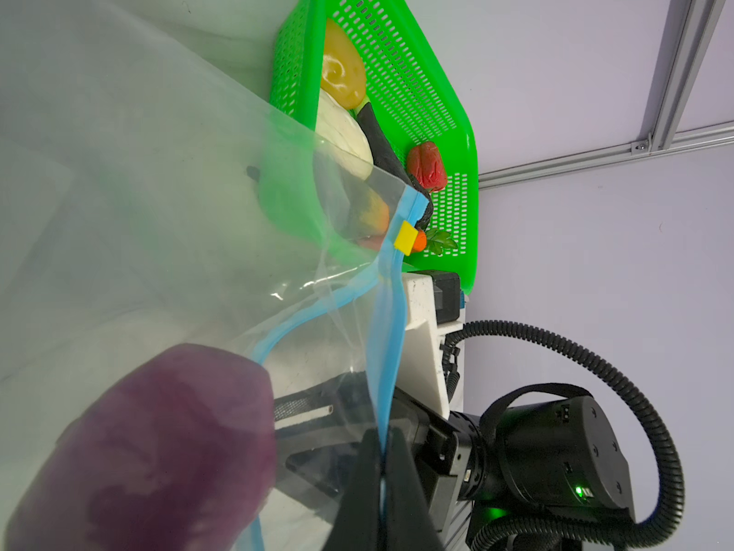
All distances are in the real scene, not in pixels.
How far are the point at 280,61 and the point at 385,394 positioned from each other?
0.952 feet

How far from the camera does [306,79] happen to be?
0.209 m

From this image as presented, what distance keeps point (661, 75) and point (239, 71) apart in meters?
0.627

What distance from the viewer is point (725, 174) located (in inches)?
21.58

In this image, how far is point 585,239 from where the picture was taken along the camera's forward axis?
66.7 centimetres

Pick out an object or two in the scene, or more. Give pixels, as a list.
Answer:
- yellow slider [406,238]

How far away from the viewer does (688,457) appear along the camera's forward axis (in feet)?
1.730

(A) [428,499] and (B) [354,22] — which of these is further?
(B) [354,22]

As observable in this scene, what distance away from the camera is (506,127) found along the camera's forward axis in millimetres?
621

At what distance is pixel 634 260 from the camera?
61.2cm

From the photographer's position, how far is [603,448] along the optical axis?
0.559ft

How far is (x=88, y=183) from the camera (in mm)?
193

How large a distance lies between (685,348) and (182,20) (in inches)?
33.84

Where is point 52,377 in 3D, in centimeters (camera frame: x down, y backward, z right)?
(5.2, -18.0, -17.1)

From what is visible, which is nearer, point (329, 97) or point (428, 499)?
point (428, 499)

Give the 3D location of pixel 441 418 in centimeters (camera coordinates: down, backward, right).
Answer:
(7.9, -18.1, 4.4)

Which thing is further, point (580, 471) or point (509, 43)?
point (509, 43)

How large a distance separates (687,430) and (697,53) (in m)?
0.581
